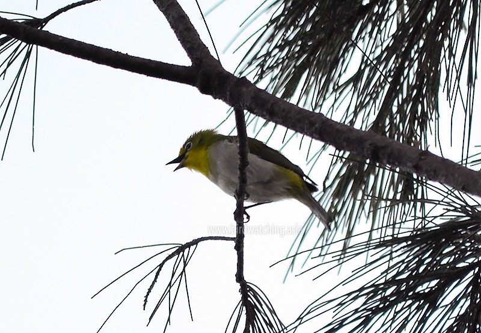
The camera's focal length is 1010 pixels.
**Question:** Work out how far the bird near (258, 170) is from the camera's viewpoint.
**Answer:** ~25.8 inches

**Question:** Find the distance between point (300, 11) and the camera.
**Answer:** ~19.3 inches

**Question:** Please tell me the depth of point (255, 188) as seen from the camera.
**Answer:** ~25.6 inches

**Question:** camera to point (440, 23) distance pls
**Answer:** ~18.1 inches

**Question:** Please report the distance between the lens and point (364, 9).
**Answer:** ~19.2 inches

